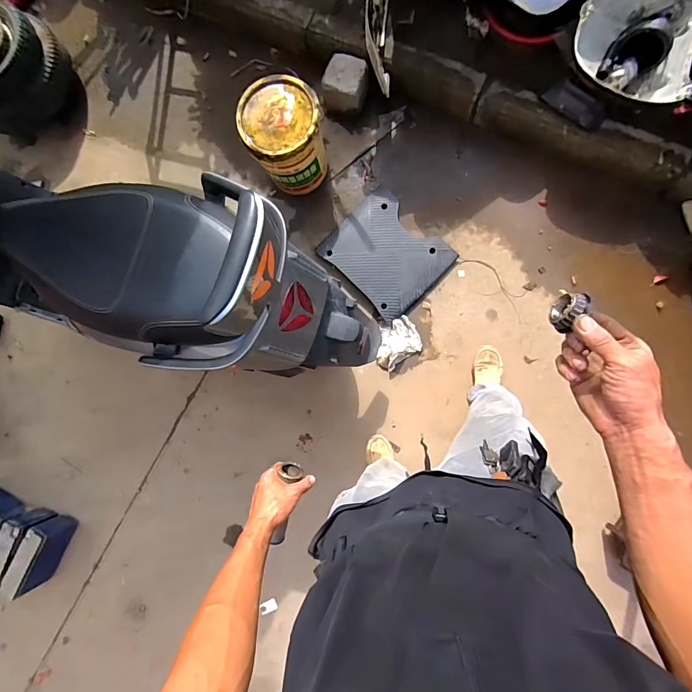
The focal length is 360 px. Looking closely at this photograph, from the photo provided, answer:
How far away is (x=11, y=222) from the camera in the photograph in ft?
2.463

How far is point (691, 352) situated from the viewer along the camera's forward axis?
135.7 centimetres

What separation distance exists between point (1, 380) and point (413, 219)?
6.988ft

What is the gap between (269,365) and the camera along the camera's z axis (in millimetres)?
1474

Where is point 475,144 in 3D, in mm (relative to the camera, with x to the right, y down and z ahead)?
(538, -840, 1504)

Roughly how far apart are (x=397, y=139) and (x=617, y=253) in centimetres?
101.2

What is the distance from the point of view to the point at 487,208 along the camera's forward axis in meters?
1.535

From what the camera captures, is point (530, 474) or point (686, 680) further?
point (530, 474)

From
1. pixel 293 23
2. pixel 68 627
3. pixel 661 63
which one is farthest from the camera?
pixel 68 627

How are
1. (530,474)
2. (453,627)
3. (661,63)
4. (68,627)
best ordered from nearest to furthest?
(453,627), (530,474), (661,63), (68,627)

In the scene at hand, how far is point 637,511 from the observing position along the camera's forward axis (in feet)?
1.193

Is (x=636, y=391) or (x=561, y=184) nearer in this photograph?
(x=636, y=391)

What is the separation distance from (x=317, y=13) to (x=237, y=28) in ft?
1.339

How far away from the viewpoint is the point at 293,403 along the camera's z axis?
150.3 centimetres

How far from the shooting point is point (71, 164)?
1.830 metres

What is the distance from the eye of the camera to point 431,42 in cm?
152.9

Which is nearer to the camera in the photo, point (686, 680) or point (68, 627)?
point (686, 680)

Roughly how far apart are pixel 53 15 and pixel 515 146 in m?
2.342

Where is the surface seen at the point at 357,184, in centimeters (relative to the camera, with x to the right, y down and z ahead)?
(5.0, -70.5, 158.5)

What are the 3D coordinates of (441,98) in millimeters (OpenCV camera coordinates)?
(385, -999, 1461)

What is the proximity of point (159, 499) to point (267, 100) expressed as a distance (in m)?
1.707

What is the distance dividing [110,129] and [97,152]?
12.8 centimetres

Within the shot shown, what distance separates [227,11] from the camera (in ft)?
5.352
